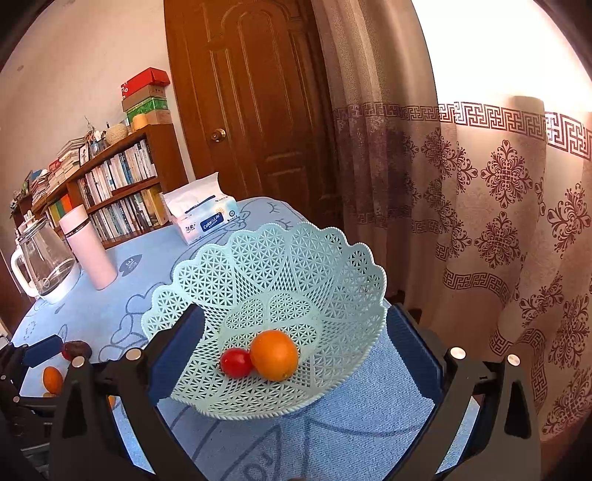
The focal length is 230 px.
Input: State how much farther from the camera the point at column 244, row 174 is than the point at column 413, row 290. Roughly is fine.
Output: 297 mm.
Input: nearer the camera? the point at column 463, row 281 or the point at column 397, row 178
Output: The point at column 463, row 281.
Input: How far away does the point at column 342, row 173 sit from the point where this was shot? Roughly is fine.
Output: 955 mm.
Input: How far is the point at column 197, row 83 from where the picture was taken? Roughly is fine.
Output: 912 mm.
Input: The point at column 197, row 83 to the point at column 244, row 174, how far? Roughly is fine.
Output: 599 mm.
